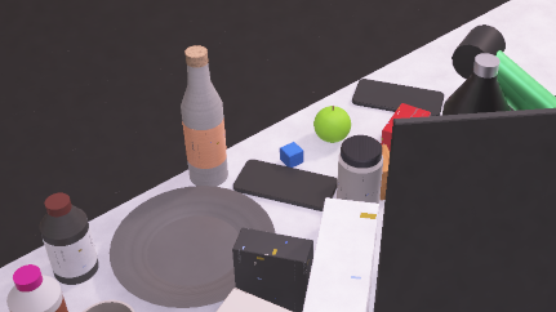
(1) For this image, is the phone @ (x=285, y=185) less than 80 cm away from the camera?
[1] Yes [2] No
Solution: 2
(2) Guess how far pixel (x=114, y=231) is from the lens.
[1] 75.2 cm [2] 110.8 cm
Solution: 2
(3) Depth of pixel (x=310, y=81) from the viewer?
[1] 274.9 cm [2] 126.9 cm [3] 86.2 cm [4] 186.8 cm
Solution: 1
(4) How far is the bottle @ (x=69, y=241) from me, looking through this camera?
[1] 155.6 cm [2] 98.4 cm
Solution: 2
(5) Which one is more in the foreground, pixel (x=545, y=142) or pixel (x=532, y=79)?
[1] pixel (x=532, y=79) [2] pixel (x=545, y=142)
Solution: 2
